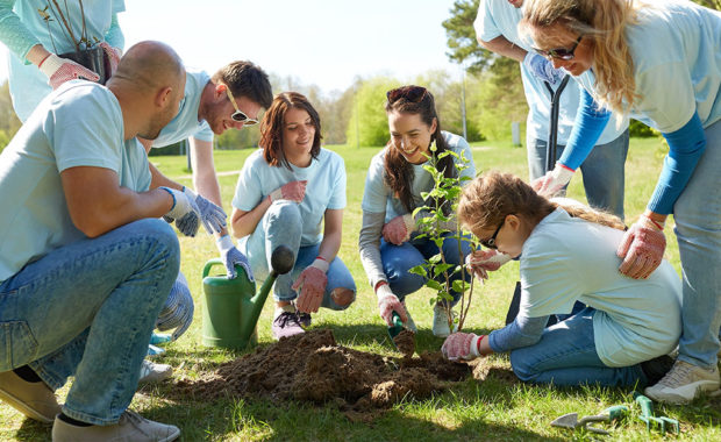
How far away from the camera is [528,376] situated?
9.30ft

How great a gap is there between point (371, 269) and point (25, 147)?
1.93 meters

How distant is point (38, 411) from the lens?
2.47 m

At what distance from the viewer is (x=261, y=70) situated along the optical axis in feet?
11.2

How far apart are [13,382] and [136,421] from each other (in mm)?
514

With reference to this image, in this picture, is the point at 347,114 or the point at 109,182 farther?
the point at 347,114

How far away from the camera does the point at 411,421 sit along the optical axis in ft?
8.11

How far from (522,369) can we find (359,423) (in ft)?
2.69

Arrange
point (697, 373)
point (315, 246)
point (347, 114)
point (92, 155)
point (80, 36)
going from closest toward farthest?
point (92, 155), point (697, 373), point (80, 36), point (315, 246), point (347, 114)

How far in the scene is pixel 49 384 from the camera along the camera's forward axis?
247cm

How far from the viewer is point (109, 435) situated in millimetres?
2225

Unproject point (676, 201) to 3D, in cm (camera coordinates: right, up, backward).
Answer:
(127, 8, -256)

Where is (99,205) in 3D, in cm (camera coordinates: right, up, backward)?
(-87, 5, -212)

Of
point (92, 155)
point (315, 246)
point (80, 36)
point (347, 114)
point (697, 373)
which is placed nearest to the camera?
point (92, 155)

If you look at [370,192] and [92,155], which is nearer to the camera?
[92,155]

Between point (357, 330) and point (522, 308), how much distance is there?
55.3 inches

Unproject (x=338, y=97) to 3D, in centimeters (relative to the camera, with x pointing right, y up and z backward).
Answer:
(-203, 1171, -6019)

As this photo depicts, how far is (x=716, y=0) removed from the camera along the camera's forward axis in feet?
20.0

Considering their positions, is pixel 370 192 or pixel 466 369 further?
pixel 370 192

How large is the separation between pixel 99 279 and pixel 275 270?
4.02 feet

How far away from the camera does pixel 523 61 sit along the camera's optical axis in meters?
3.66

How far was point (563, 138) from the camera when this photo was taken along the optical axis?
363cm

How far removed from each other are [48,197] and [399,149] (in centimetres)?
195
